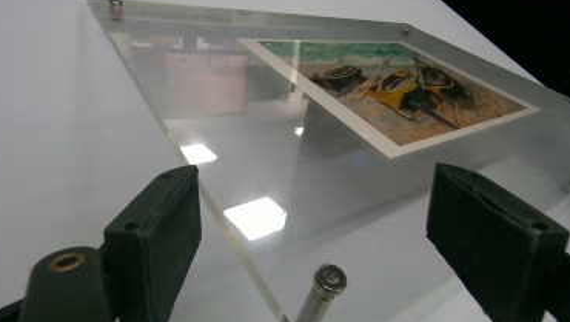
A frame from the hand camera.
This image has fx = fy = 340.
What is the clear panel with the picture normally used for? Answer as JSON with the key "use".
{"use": "displaying a picture"}
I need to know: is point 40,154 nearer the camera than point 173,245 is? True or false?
False
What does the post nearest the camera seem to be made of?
Shiny metal
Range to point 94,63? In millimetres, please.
193 mm
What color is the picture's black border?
The picture's border is white, not black.
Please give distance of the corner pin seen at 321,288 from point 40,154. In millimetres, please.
144 mm
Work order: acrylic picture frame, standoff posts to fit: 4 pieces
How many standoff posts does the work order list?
4 pieces
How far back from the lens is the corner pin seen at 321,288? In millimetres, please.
68 mm
